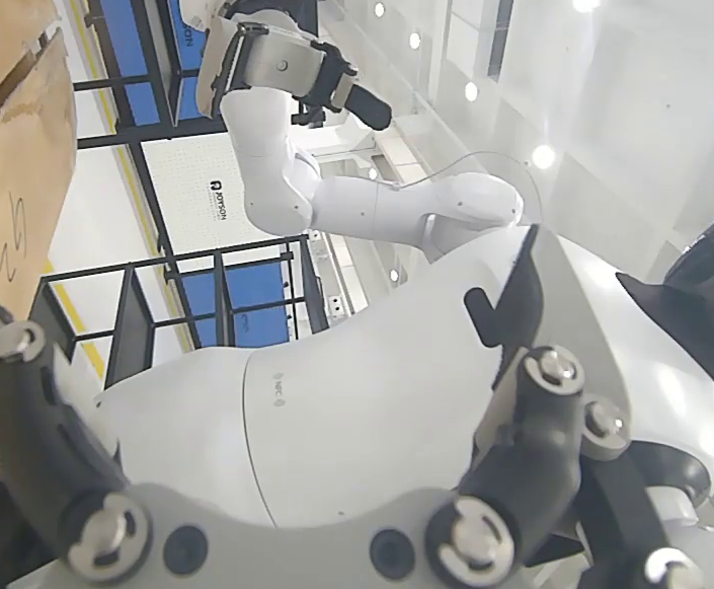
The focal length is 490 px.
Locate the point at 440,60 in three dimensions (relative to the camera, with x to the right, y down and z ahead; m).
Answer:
(0.995, -2.699, 5.434)

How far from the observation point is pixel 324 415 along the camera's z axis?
0.519 m

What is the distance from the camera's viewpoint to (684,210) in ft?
13.391

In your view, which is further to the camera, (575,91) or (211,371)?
(575,91)

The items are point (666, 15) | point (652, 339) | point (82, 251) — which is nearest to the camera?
point (652, 339)

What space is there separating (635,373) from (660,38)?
163.93 inches

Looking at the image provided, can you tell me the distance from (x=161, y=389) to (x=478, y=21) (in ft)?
17.666

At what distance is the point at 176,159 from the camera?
10.054 ft

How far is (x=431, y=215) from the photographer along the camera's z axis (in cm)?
64.5

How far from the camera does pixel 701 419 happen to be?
474mm

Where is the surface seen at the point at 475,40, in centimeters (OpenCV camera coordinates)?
(129.1, -268.3, 496.4)

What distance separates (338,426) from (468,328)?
161mm

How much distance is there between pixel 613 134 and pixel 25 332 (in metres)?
4.905

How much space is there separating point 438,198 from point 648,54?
409.2 cm

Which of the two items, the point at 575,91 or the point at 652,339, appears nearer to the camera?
the point at 652,339

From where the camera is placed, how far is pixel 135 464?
20.24 inches

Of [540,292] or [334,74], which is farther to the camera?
[334,74]

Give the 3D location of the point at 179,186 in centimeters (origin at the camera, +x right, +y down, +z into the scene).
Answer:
(-123.4, -74.2, 321.8)

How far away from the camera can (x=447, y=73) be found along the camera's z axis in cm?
548.2

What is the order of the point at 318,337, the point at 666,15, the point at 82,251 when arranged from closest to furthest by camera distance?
the point at 318,337
the point at 82,251
the point at 666,15

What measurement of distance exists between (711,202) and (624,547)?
15.487 feet

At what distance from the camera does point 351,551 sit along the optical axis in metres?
0.062

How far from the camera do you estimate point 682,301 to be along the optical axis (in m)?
0.532
